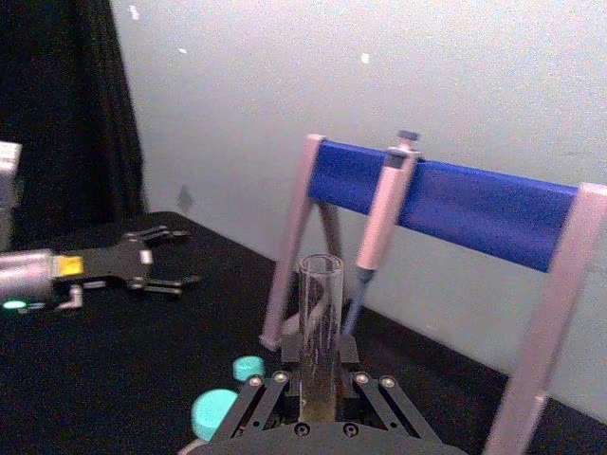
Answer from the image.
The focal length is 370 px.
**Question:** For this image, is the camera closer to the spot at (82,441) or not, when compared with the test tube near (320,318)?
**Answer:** No

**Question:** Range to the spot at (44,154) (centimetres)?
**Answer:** Somewhere near 86.5 cm.

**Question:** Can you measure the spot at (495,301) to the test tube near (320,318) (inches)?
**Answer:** I'd say 15.8 in.

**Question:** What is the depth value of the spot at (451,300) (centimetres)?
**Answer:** 49.7 cm from the camera.

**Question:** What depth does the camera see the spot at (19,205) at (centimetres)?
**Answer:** Looks like 85.3 cm.

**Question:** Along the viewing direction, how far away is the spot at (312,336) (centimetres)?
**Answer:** The camera is 13.9 cm from the spot at (312,336).

